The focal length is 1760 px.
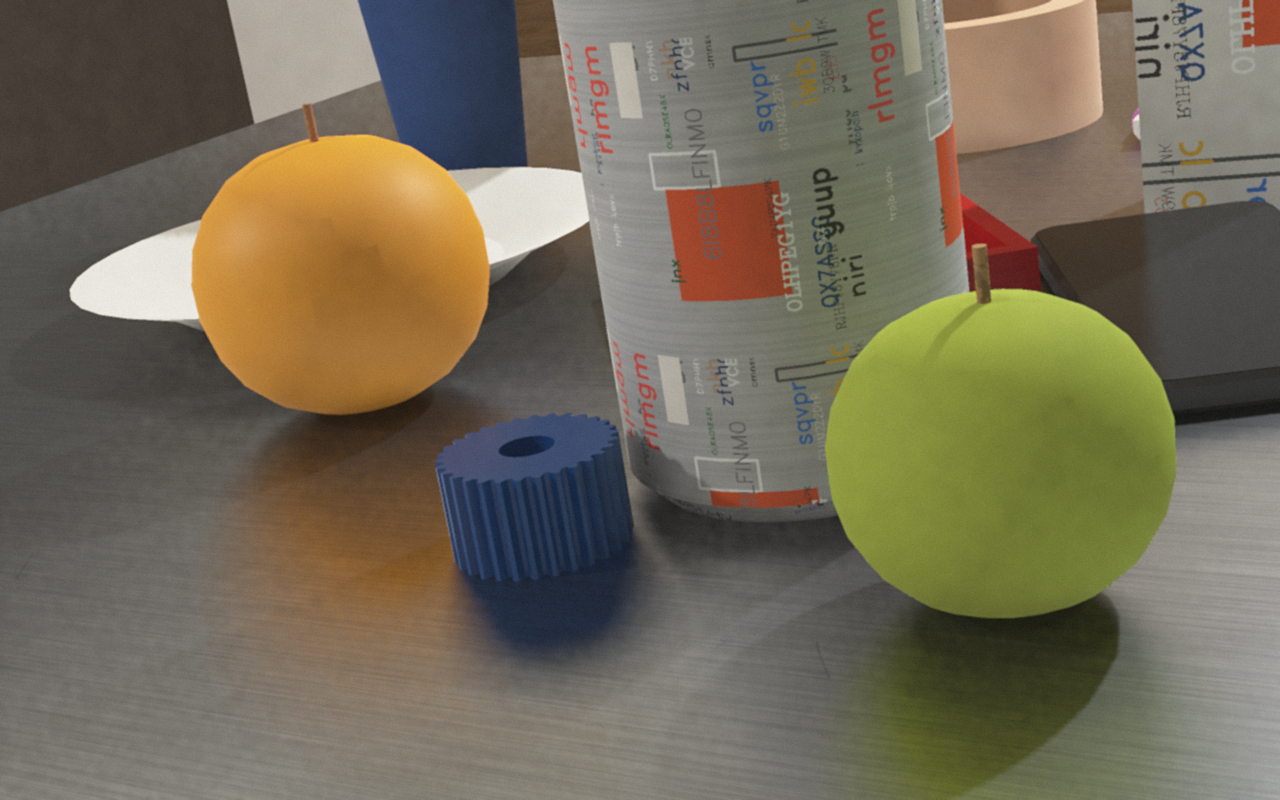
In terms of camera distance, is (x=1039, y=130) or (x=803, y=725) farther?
(x=1039, y=130)

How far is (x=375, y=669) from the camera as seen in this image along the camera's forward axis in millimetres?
335

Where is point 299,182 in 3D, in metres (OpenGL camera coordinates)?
(-0.087, 0.056, -0.450)

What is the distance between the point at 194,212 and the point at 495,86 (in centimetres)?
17.5

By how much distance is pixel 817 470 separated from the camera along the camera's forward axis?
360mm

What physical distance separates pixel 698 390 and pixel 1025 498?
9.3 cm

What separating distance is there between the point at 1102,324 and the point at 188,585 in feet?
0.67

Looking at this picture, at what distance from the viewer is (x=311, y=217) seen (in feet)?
1.46

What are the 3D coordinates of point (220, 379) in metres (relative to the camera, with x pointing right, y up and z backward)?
(-0.128, 0.006, -0.538)

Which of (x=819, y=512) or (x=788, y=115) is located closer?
(x=788, y=115)

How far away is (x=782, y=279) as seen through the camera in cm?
34.7

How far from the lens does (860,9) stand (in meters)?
0.34

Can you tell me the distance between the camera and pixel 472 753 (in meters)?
0.30

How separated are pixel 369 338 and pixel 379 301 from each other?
10 millimetres

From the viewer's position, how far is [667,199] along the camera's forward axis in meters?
0.35

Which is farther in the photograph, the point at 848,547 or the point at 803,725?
the point at 848,547

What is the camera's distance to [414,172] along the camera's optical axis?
462 mm
